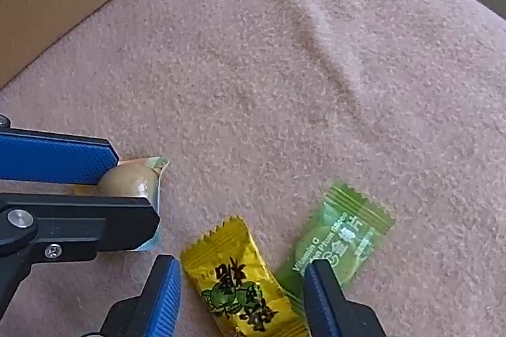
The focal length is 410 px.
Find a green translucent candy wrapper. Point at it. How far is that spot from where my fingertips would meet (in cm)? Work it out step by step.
Where the fingertips would meet: pixel (238, 280), depth ≈ 12.9 cm
Green translucent candy wrapper: pixel (338, 238), depth ≈ 12.6 cm
Ahead = object depth - fingertip depth = 12.6 - 12.9 = -0.3 cm
Right of the fingertips ≈ 3.2 cm
Down from the fingertips ≈ -1.4 cm
Distance = √(ahead² + right² + down²) = √((-0.3)² + 3.2² + (-1.4)²) = 3.5 cm
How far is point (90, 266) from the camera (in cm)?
14.3
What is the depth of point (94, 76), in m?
0.180
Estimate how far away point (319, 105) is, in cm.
15.3
